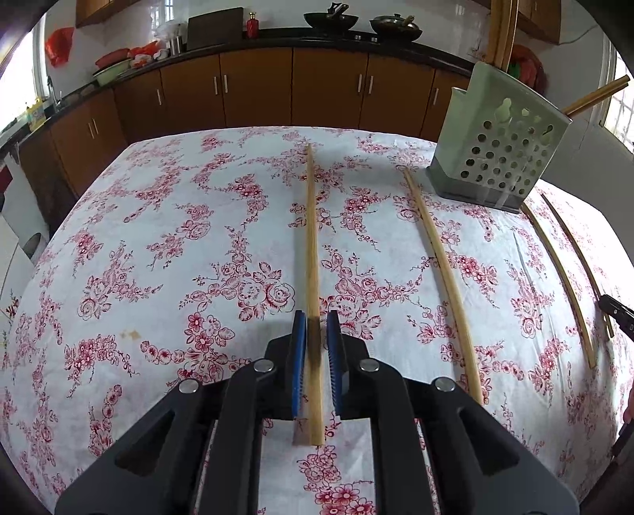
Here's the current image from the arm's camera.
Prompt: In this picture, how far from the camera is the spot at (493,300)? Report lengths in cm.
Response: 14.4

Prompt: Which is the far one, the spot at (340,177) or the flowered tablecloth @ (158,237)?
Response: spot at (340,177)

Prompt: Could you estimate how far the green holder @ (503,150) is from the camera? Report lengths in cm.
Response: 16.6

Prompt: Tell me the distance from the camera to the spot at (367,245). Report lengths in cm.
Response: 17.0

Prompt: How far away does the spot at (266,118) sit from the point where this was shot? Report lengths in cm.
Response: 118.8

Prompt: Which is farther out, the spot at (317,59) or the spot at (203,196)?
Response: spot at (317,59)

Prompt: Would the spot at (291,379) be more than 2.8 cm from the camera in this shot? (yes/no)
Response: yes

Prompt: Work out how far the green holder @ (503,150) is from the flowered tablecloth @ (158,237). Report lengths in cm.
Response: 31.5

